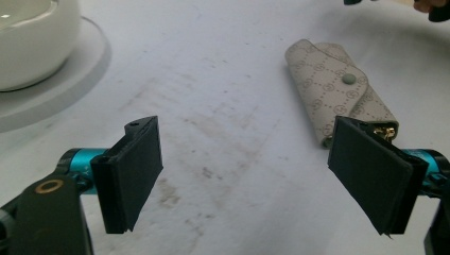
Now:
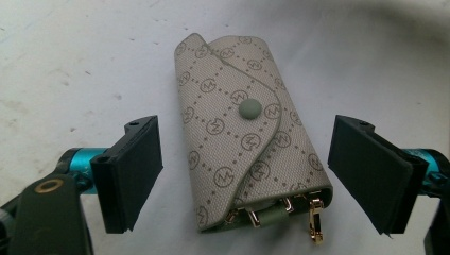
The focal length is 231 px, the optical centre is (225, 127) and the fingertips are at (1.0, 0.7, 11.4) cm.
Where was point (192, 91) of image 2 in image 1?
[308, 70]
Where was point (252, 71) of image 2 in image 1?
[344, 61]
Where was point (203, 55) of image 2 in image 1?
[312, 51]
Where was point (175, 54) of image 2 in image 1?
[288, 52]
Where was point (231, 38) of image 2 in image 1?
[325, 44]
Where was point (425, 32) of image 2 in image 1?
out of view
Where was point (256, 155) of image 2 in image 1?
[357, 100]
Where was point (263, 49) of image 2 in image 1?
[345, 51]
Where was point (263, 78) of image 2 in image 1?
[350, 66]
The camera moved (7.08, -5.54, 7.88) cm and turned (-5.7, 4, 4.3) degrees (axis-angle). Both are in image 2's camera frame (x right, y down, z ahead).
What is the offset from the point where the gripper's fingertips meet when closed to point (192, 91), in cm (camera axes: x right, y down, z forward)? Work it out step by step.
Match in image 1: (308, 70)
Lens distortion: small
Without the rotation = (308, 70) rotated by (5.7, -4, -4.3) degrees = (287, 41)
Parallax in x = 287 - 192 = 95 px
Pixels from centre = 287 - 225 = 62 px
Depth = (focal length * move right - pixels from centre * move ahead) / parallax = (231 * 7.08 - 62 * 7.88) / 95 = (1635.48 - 488.56) / 95 = 1146.92 / 95 = 12.1 cm
Right of the camera = (x - centre x) * depth / focal length = (192 - 225) * 12.1 / 231 = -1.7 cm
Down from the camera = (y - centre y) * depth / focal length = (91 - 127) * 12.1 / 231 = -1.9 cm
Offset = (right, down, depth) - fingertips = (-1.7, -1.9, 12.1) - (1.0, 0.7, 11.4) = (-2.7, -2.6, 0.7) cm
Would the fingertips close on that exact spot? no
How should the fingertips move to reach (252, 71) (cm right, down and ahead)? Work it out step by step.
Match in image 1: (344, 61)
Lens distortion: small
Without the rotation = (344, 61) rotated by (5.7, -4, -4.3) degrees = (322, 30)
Parallax in x = 322 - 252 = 70 px
Pixels from centre = 322 - 225 = 97 px
Depth = (focal length * move right - pixels from centre * move ahead) / parallax = (231 * 7.08 - 97 * 7.88) / 70 = (1635.48 - 764.36) / 70 = 871.12 / 70 = 12.4 cm
Right of the camera = (x - centre x) * depth / focal length = (252 - 225) * 12.4 / 231 = 1.4 cm
Down from the camera = (y - centre y) * depth / focal length = (71 - 127) * 12.4 / 231 = -3.0 cm
Offset = (right, down, depth) - fingertips = (1.4, -3.0, 12.4) - (1.0, 0.7, 11.4) = (0.4, -3.7, 1.0) cm
Would the fingertips close on that exact spot? no
